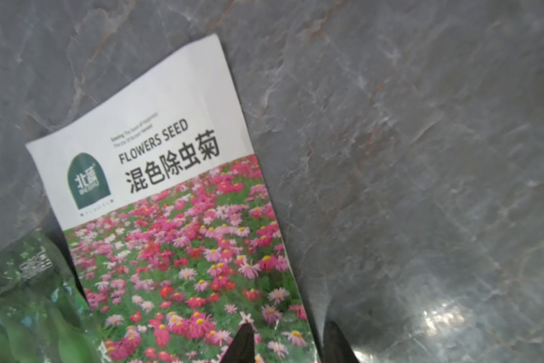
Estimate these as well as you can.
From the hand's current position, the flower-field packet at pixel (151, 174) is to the left.
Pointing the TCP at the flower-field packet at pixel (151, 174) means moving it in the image up.
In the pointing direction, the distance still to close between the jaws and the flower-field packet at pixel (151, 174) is 3.6 cm.
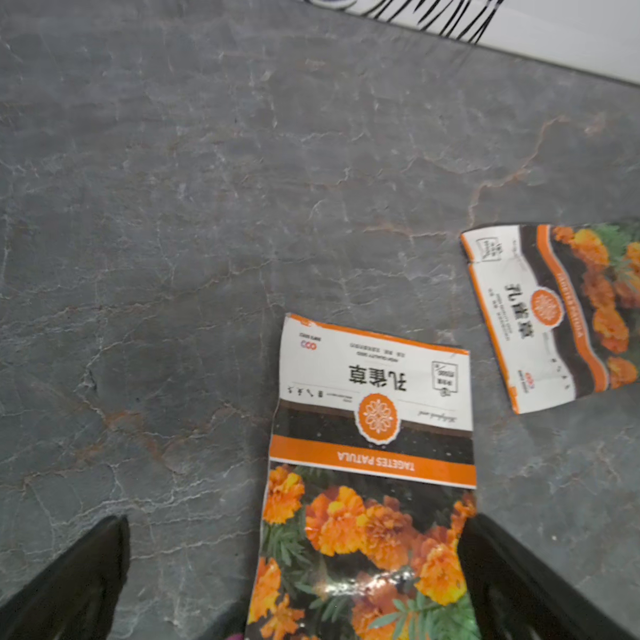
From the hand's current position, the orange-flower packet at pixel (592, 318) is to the right.
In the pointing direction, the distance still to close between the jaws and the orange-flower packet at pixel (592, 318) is 15.2 cm.
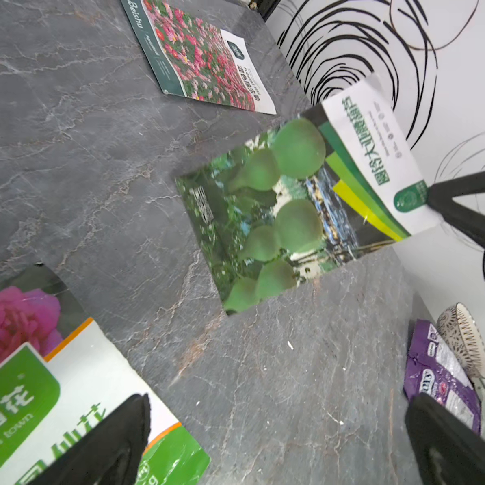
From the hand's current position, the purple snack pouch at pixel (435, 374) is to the right.
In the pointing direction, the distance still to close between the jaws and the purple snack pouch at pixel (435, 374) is 20.8 cm.
